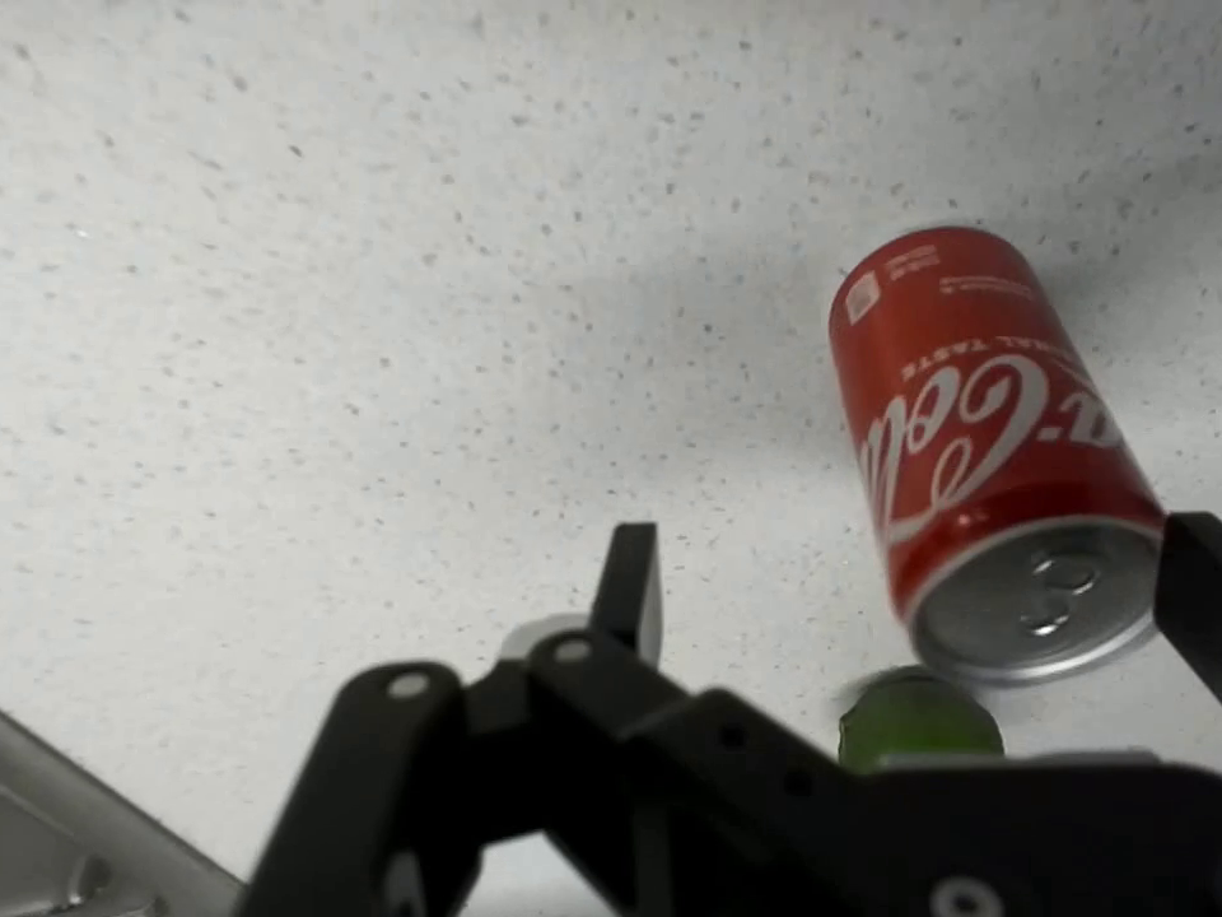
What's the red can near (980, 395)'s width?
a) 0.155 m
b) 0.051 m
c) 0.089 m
b

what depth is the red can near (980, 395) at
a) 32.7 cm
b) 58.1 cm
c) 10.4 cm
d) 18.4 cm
d

